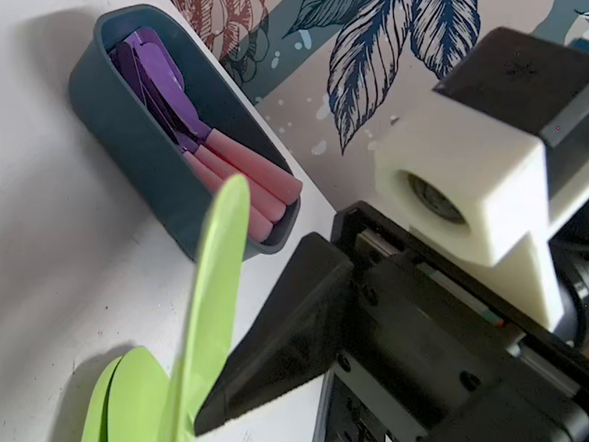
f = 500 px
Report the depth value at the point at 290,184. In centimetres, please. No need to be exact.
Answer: 49 cm or so.
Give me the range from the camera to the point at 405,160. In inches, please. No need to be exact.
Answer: I'd say 5 in.
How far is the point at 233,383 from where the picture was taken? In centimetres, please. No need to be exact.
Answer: Depth: 17 cm.
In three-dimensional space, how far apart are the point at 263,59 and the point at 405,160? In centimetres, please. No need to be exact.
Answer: I get 68 cm.
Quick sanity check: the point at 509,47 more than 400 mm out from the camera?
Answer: no
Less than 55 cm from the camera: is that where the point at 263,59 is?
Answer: no
